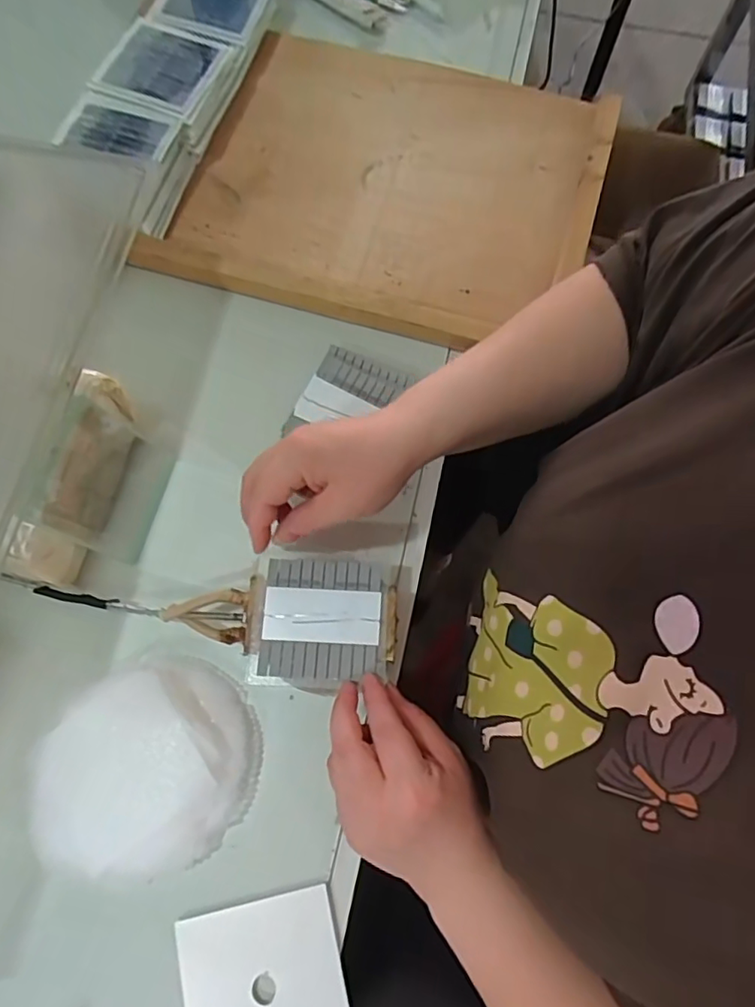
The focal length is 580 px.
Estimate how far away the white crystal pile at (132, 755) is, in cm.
38.2
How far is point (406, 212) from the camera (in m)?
0.512
